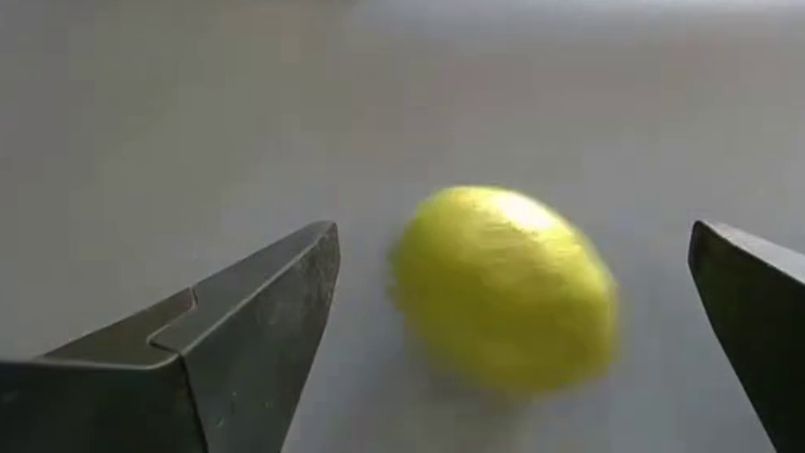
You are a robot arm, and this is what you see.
forward reach from the gripper tips to the small round yellow-green lime (cm):
1.0
sideways move to the small round yellow-green lime (cm):
left 0.4
